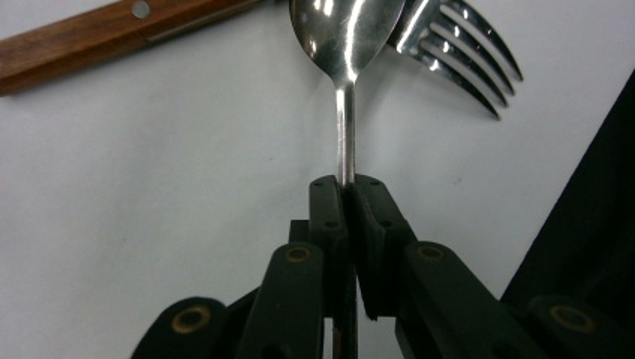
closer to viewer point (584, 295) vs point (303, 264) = Point (303, 264).
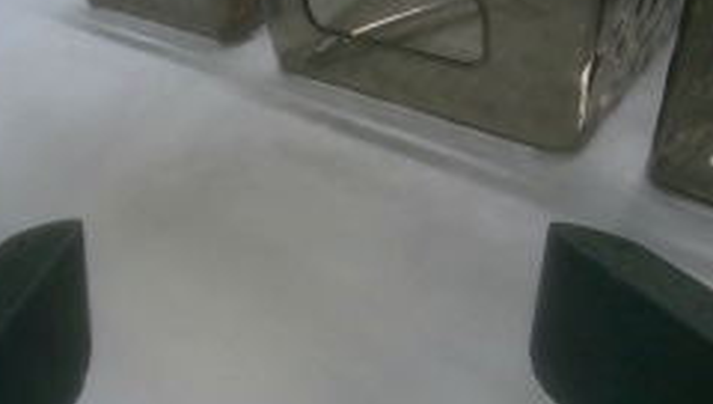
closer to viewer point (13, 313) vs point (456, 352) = Point (13, 313).
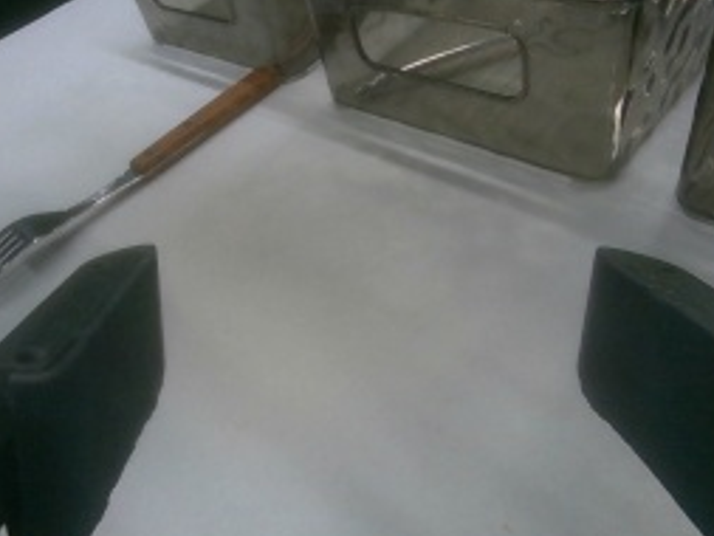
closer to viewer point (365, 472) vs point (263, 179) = Point (365, 472).
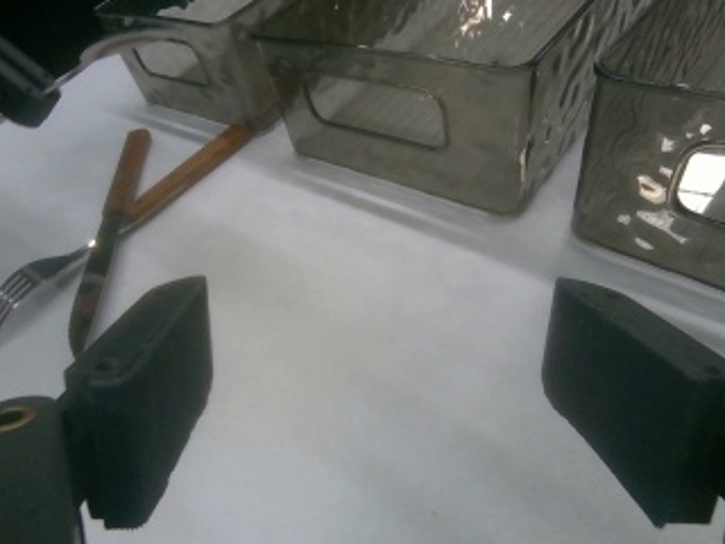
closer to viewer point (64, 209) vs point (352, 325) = Point (352, 325).
